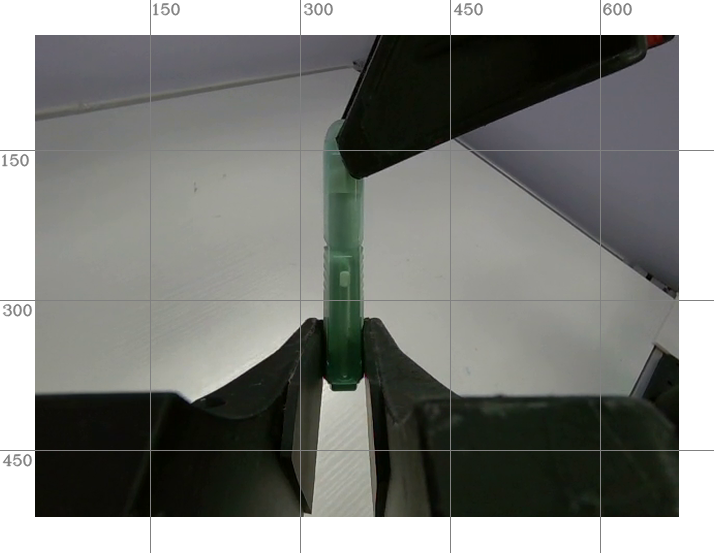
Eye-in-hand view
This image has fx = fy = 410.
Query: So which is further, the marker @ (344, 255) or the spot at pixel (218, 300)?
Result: My answer is the spot at pixel (218, 300).
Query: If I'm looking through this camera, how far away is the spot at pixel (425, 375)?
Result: Depth: 8.9 centimeters.
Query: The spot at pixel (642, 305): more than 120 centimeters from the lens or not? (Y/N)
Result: N
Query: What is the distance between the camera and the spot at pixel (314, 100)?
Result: Its depth is about 68.5 centimeters.
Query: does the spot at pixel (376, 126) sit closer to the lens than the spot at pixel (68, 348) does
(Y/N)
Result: Y
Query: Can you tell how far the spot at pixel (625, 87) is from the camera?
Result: 56.9 centimeters or so.
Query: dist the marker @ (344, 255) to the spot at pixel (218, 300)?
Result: About 29.2 centimeters.
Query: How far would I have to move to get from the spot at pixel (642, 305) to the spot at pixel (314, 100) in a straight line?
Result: Best guess: 59.1 centimeters.
